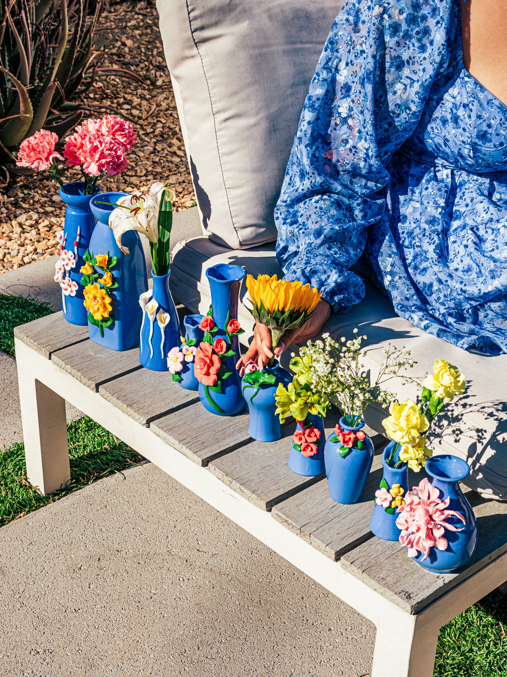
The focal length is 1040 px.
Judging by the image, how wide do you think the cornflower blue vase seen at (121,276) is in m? 0.07
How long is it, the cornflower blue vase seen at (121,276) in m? 0.23
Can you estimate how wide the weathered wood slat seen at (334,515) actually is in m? 0.09
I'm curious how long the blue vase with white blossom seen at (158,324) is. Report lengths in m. 0.14
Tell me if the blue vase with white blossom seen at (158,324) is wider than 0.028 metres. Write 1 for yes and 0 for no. 1
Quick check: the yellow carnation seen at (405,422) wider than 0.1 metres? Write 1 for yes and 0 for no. 0
